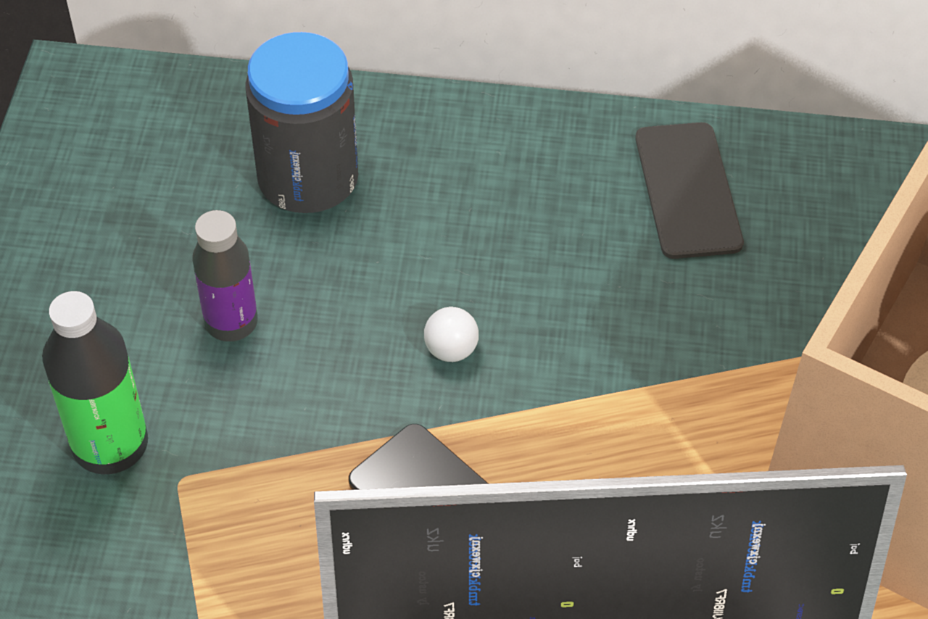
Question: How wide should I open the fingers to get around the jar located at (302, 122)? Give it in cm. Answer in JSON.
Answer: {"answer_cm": 8}

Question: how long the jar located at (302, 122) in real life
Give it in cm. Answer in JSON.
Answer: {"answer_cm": 15}

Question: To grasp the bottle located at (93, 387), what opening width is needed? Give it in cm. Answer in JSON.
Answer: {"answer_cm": 6}

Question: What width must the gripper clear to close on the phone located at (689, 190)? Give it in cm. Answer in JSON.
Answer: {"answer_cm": 7}

